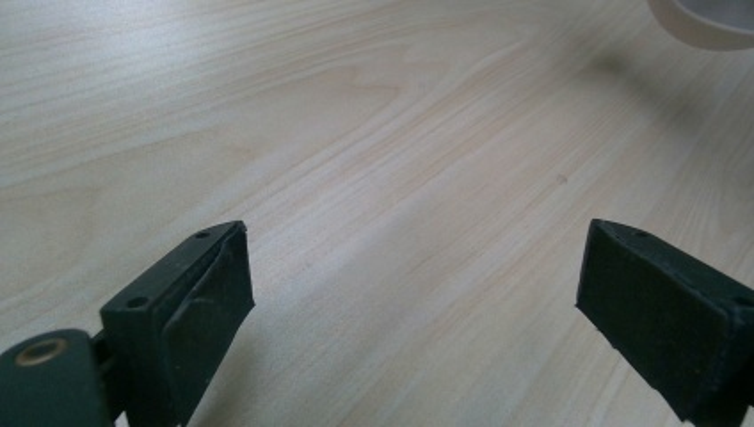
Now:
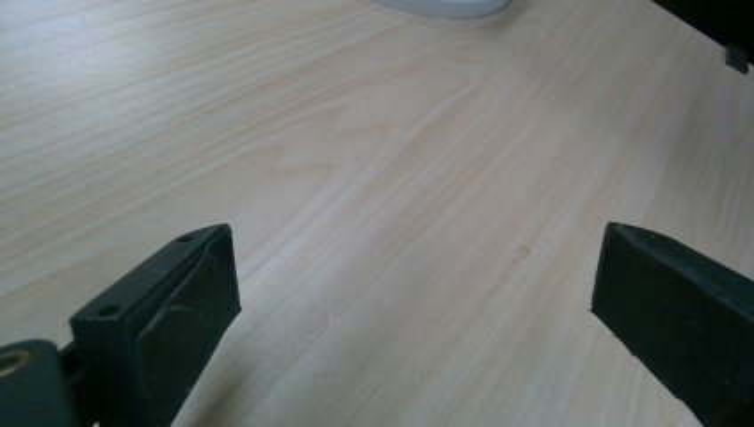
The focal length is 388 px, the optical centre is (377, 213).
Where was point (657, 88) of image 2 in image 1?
[705, 64]
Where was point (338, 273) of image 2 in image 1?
[402, 168]
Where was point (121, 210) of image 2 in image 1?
[233, 97]
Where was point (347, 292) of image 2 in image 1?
[408, 183]
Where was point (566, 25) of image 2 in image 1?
[620, 0]
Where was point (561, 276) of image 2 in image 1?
[593, 203]
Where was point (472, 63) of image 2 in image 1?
[526, 22]
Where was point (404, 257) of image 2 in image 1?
[457, 165]
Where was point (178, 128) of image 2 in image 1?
[275, 43]
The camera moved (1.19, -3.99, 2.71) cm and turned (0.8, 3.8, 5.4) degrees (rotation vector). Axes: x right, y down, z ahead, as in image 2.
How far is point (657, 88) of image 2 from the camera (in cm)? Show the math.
Match in image 1: (705, 64)
Lens distortion: small
Corrected for the turn = (705, 64) rotated by (-0.8, -3.8, -5.4) degrees = (648, 50)
Disparity in y = 50 − 88 = -38 px
Pixels from centre = 50 − 213 = -163 px
Depth = (focal length × move down − pixels from centre × move ahead) ÷ disparity = (388 × (-3.99) − (-163) × 2.71) ÷ (-38) = (-1548.12 − (-441.73)) ÷ (-38) = -1106.39 ÷ (-38) = 29.1 cm
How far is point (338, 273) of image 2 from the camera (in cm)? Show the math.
Match in image 1: (402, 168)
Lens distortion: small
Corrected for the turn = (402, 168) rotated by (-0.8, -3.8, -5.4) degrees = (372, 173)
Disparity in y = 173 − 273 = -100 px
Pixels from centre = 173 − 213 = -40 px
Depth = (focal length × move down − pixels from centre × move ahead) ÷ disparity = (388 × (-3.99) − (-40) × 2.71) ÷ (-100) = (-1548.12 − (-108.4)) ÷ (-100) = -1439.72 ÷ (-100) = 14.4 cm
